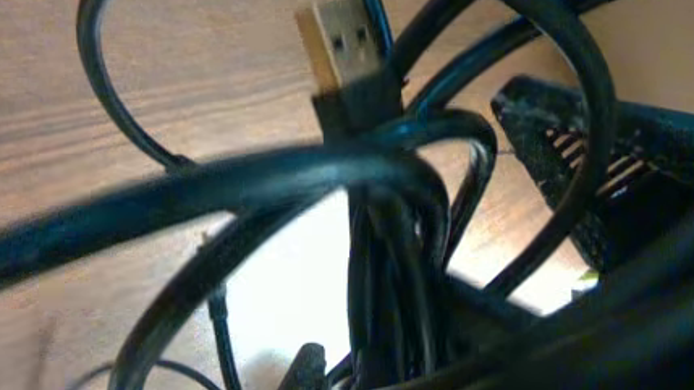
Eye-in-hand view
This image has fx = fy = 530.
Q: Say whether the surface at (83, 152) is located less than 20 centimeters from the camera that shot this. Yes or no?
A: no
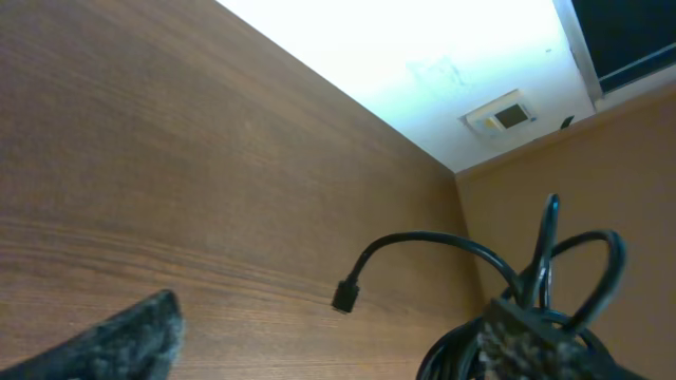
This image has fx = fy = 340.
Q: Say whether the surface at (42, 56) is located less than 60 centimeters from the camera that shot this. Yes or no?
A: yes
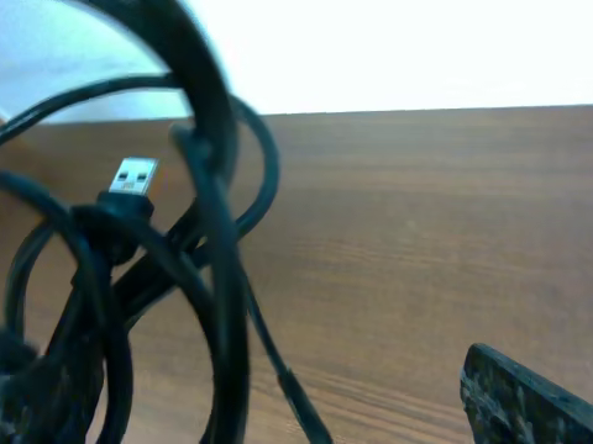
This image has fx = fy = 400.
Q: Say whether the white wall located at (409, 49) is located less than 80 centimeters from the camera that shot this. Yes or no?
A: yes
